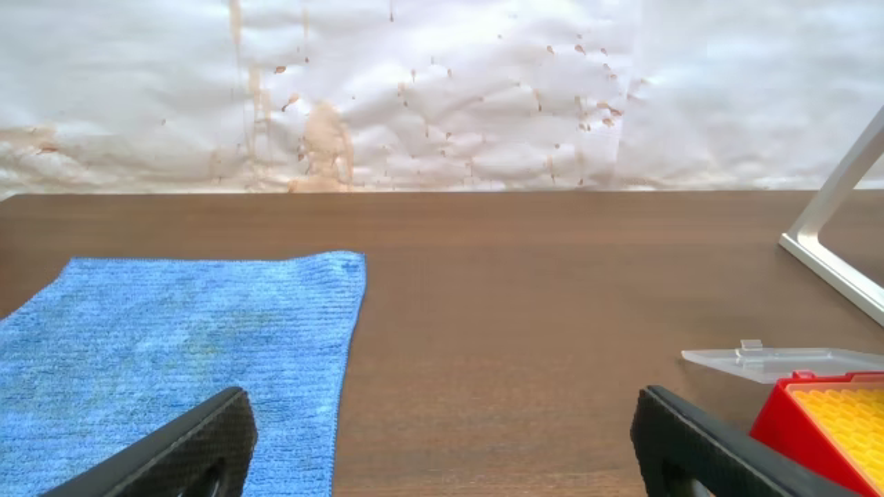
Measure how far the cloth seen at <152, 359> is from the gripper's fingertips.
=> roughly 31.7 centimeters
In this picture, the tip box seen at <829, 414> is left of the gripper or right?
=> right
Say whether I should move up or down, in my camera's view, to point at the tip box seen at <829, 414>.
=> down
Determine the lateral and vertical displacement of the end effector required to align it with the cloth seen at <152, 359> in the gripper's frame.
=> 22.0 centimeters to the left; 14.6 centimeters down
